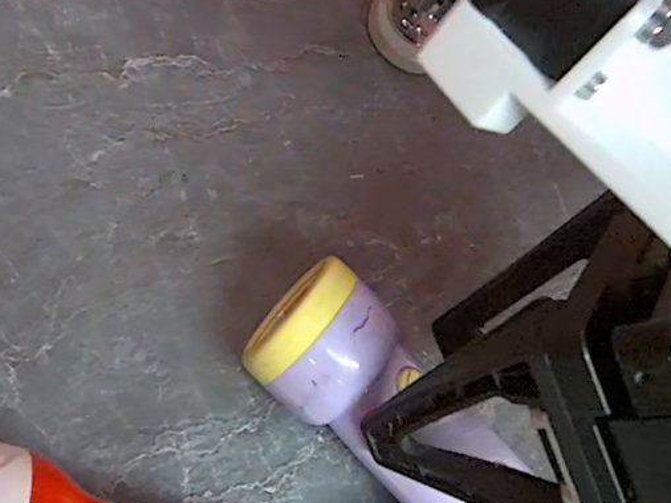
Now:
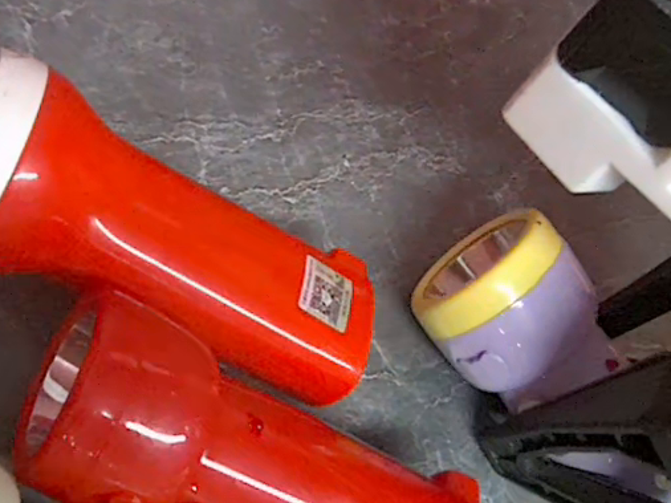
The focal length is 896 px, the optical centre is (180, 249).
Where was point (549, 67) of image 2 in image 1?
moved
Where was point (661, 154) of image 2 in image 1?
moved
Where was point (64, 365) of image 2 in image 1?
out of view
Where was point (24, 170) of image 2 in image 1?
out of view
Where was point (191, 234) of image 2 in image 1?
out of view
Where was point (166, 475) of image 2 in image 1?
out of view
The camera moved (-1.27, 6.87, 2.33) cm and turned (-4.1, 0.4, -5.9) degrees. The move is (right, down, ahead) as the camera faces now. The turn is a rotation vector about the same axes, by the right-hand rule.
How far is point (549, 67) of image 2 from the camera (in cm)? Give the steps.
In image 1: it moved, so can't triangulate
Depth by eye ≈ 19.3 cm
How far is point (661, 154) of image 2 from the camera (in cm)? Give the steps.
In image 1: it moved, so can't triangulate
Depth by eye ≈ 18.6 cm
